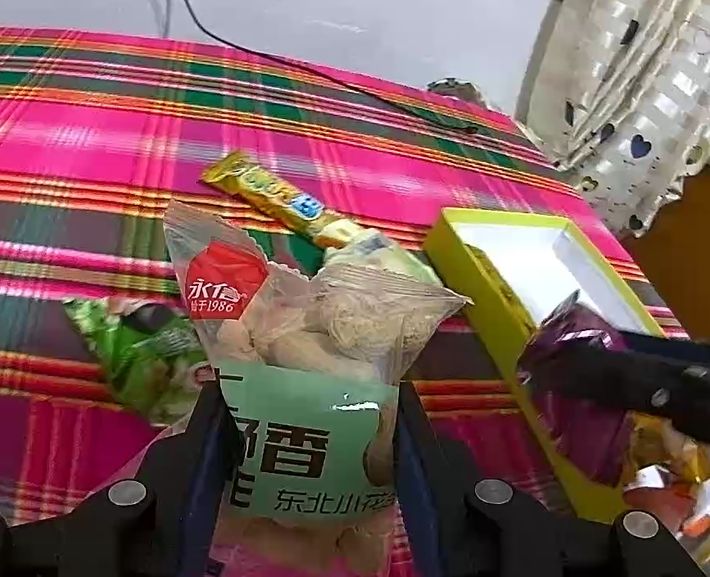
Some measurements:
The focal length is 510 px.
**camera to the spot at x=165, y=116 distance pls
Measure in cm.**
37.9 centimetres.

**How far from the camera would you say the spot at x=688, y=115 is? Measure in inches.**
32.4 inches.

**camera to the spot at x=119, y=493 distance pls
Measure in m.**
0.074 metres.

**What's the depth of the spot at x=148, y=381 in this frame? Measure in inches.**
7.3 inches.

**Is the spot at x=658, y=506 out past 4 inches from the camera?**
Yes.

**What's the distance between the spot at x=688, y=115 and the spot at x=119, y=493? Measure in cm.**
111.2 centimetres.

